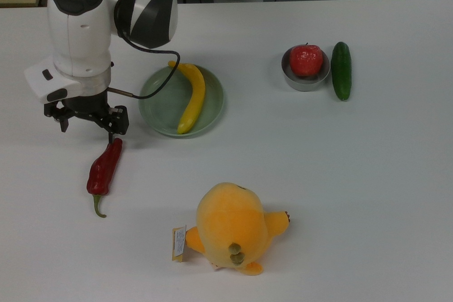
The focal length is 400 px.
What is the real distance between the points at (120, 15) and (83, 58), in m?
0.093
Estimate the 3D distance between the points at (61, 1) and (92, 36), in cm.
5.7
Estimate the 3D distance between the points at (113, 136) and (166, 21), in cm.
28.8
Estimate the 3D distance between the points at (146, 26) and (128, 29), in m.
0.031
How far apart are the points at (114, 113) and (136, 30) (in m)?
0.184
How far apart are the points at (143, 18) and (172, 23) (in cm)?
4.7
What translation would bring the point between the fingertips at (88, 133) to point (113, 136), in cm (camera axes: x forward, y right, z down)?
-1.0, 5.5, 0.7
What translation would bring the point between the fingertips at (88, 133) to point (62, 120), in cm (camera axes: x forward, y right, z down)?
-4.2, -3.3, -2.4
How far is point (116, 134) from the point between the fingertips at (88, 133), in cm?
6.1
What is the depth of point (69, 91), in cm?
64.7
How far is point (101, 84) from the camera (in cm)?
67.2
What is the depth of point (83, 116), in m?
0.765
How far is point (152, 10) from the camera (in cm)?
63.8
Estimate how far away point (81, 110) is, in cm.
71.0
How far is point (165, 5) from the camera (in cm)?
64.7
